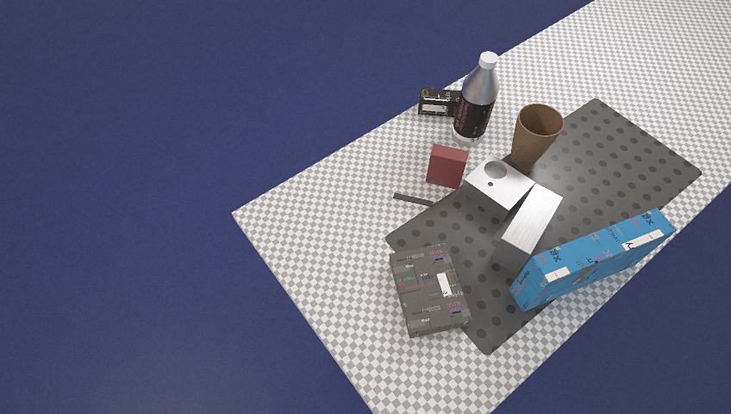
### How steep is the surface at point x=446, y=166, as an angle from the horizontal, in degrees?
90°.

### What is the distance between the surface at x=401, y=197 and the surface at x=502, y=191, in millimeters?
180 millimeters.

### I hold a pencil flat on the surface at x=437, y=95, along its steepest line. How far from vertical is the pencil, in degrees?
89°.

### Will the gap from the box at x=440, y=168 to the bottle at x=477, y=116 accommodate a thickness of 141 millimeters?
No.

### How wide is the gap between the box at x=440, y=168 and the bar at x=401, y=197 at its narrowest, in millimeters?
40 millimeters.

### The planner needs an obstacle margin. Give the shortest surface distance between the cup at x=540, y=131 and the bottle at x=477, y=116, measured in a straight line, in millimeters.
47 millimeters.

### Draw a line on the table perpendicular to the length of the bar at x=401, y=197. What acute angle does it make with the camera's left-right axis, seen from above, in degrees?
74°.

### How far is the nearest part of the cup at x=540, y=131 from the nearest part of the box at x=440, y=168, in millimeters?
102 millimeters.

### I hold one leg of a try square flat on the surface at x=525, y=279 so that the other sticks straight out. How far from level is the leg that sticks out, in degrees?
0°.

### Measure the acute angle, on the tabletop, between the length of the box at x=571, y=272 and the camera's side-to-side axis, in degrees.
22°.

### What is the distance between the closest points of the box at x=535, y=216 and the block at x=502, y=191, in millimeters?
6 millimeters.

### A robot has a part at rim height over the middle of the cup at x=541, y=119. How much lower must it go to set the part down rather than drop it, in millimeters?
103 millimeters.

